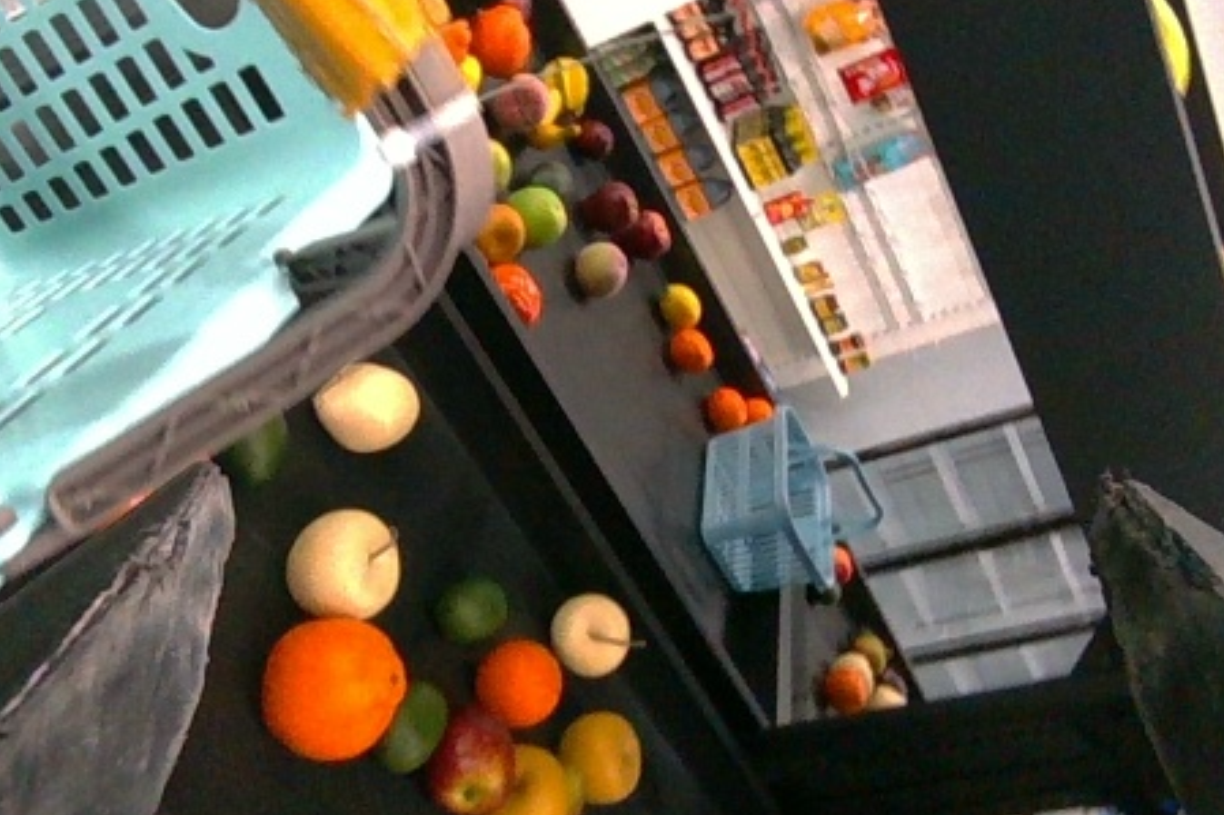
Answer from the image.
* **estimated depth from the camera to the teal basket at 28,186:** 463 millimetres
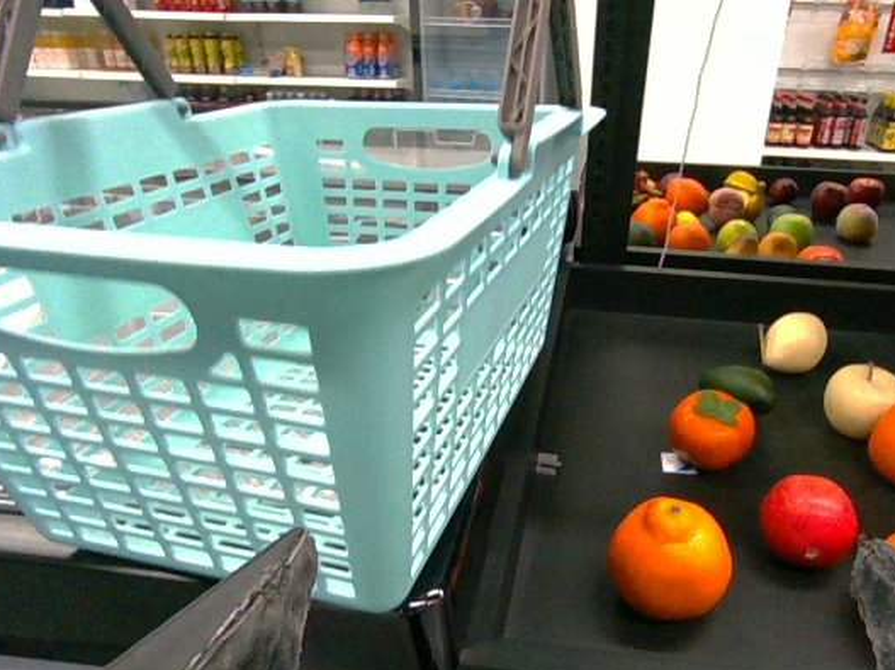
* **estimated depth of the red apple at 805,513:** 538 millimetres
